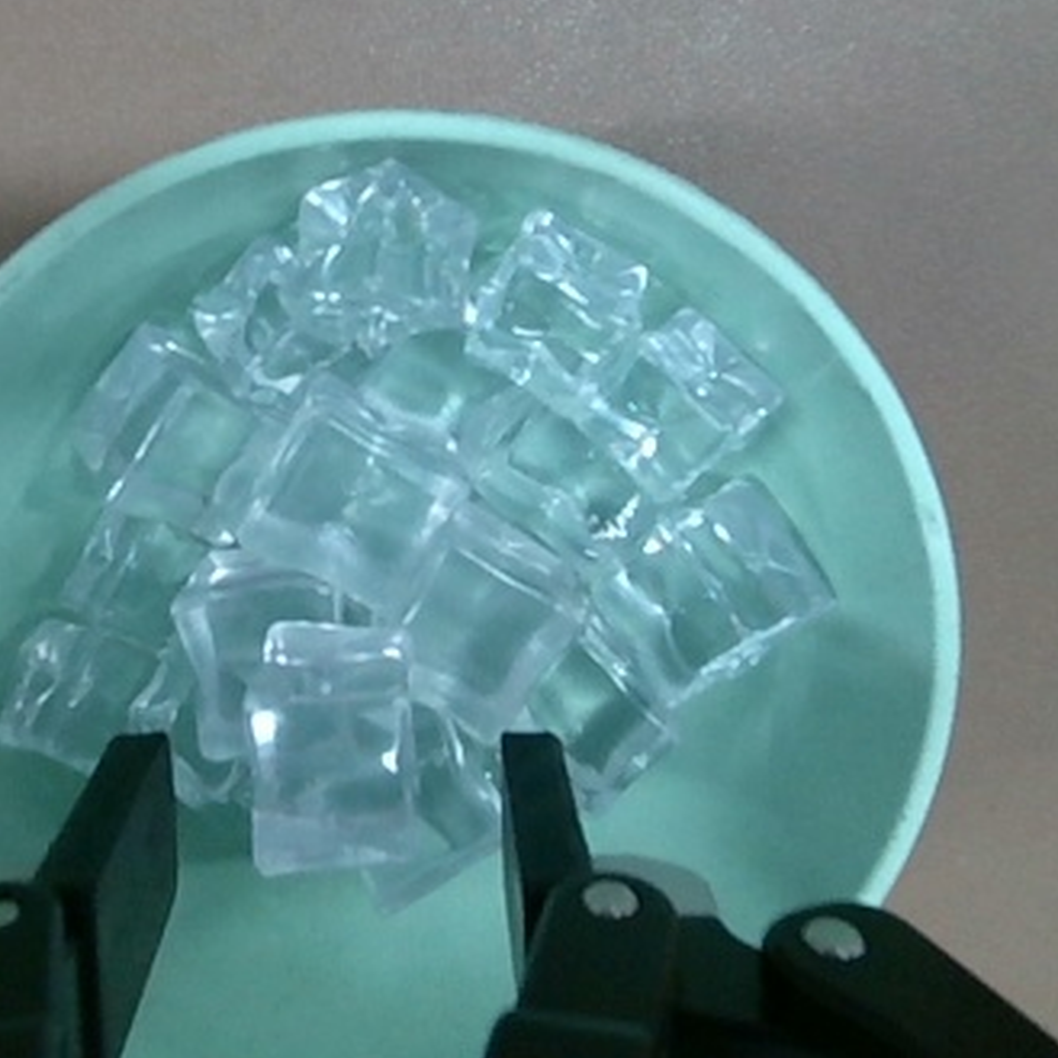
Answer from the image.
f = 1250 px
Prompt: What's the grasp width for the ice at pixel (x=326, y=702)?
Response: Approximately 0.9 inches

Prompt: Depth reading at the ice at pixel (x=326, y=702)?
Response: Approximately 6.7 inches

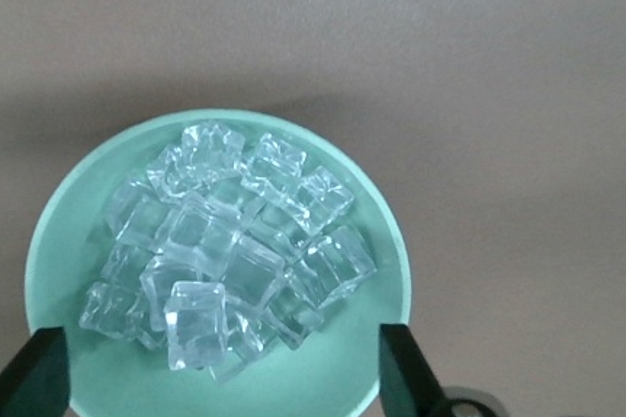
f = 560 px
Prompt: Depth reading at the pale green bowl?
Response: Approximately 8.5 inches

